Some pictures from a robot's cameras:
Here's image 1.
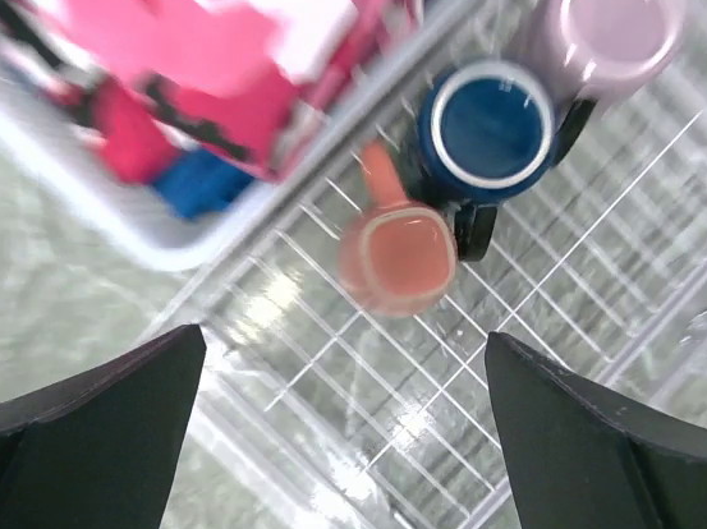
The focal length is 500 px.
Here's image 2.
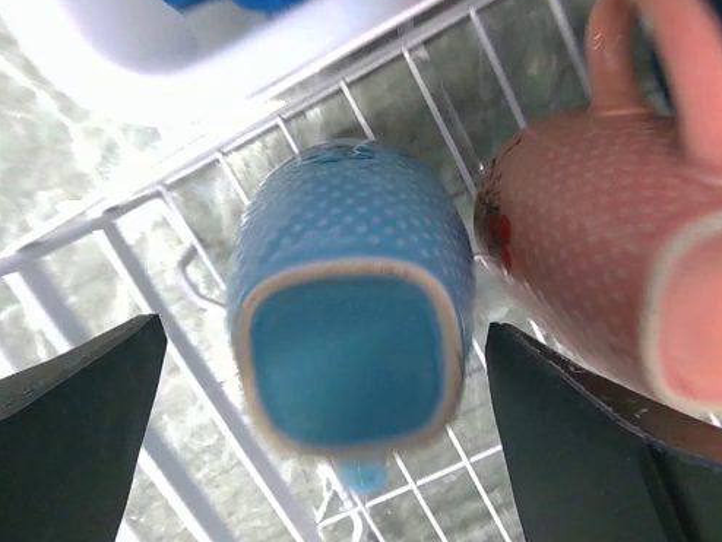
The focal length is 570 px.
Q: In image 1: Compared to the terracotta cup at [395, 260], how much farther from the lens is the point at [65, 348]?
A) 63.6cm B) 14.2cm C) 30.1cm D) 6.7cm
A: B) 14.2cm
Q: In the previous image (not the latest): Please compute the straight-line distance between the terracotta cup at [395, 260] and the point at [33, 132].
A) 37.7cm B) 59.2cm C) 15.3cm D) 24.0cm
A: D) 24.0cm
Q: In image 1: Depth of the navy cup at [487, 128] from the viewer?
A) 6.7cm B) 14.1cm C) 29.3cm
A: C) 29.3cm
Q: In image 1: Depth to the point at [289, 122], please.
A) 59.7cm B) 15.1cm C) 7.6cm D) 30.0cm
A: D) 30.0cm
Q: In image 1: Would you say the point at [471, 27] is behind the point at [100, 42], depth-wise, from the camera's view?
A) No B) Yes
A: B) Yes
